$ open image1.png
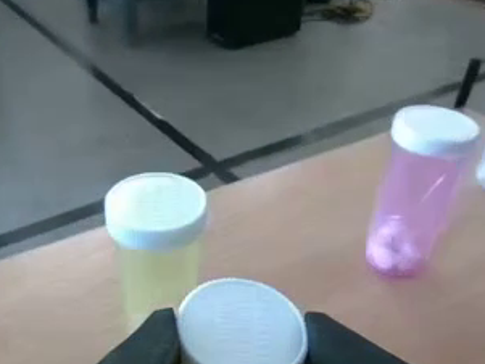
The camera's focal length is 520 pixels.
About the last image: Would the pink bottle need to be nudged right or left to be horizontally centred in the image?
Left
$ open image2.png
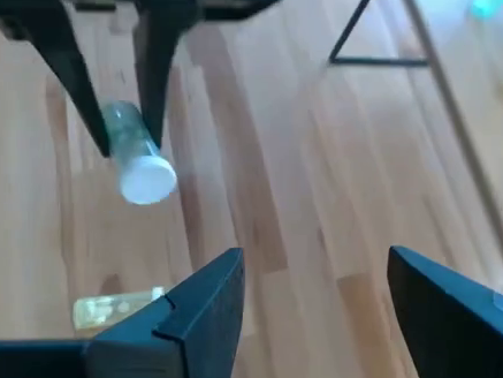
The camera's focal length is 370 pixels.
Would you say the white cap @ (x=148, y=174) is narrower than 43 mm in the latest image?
Yes
